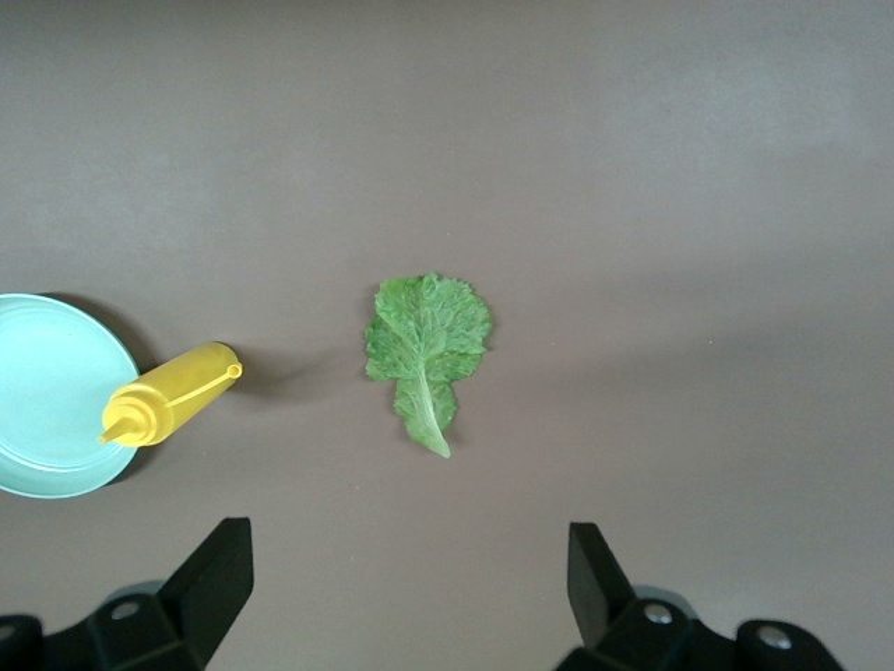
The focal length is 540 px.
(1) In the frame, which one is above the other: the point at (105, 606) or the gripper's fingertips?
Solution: the gripper's fingertips
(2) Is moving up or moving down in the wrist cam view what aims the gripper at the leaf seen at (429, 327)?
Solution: up
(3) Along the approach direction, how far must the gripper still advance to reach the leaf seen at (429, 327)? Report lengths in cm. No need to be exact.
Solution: 34cm
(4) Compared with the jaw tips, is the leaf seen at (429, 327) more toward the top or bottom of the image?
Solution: top
